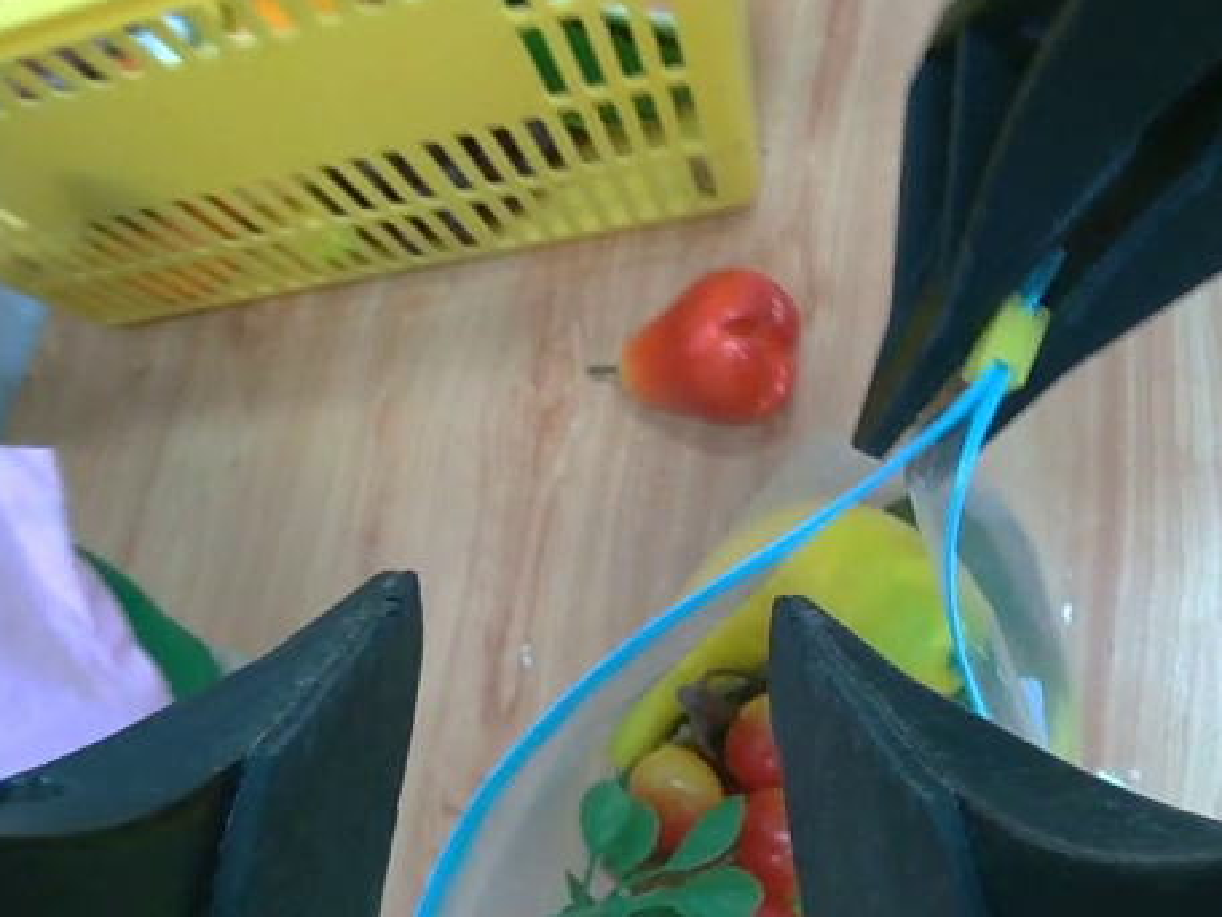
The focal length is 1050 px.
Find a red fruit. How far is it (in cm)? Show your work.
Location: (749, 754)
Edge pixels: (742, 710), (757, 786)
Size in the image = √((757 - 742)² + (786 - 710)²) = 77 px
True size ≈ 1.8 cm
Distance = focal length · true size / size in the image = 1050 · 1.8 / 77 = 24.5 cm
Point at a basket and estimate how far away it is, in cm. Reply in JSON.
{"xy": [462, 49], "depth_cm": 36.8}
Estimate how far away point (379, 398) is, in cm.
52.6
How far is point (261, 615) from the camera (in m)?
0.505
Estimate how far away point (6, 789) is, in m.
0.074
